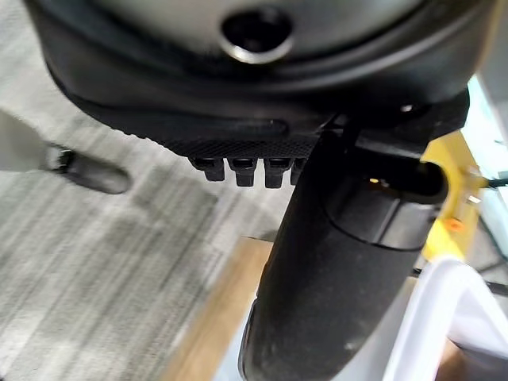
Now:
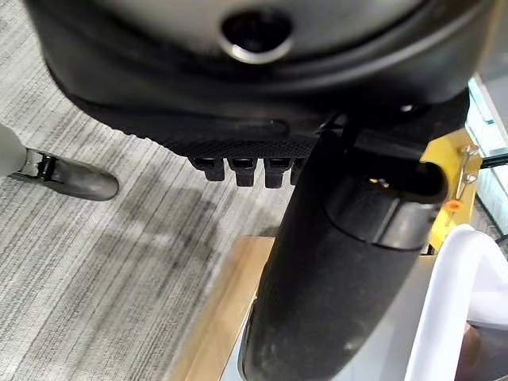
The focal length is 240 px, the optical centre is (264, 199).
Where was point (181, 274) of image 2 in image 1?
[184, 269]
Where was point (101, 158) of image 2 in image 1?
[117, 154]
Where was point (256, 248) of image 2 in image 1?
[257, 251]
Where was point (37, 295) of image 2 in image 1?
[49, 278]
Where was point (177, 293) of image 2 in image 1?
[179, 287]
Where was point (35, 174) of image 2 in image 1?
[53, 167]
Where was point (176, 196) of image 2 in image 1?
[184, 194]
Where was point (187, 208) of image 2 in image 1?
[194, 207]
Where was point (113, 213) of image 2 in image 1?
[123, 206]
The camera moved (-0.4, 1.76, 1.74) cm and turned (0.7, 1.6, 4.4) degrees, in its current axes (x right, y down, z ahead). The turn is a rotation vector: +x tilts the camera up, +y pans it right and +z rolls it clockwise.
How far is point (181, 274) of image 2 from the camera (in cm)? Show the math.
Match in image 1: (184, 269)
Lens distortion: small
Corrected for the turn = (184, 269) rotated by (-0.7, -1.6, -4.4) degrees = (182, 279)
Parallax in y = 279 − 274 = 5 px, too small to triangulate
Depth by eye ≈ 52.9 cm
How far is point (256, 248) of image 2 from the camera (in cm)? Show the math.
Match in image 1: (257, 251)
Lens distortion: small
Corrected for the turn = (257, 251) rotated by (-0.7, -1.6, -4.4) degrees = (254, 255)
Parallax in y = 255 − 248 = 7 px, too small to triangulate
Depth by eye ≈ 52.6 cm
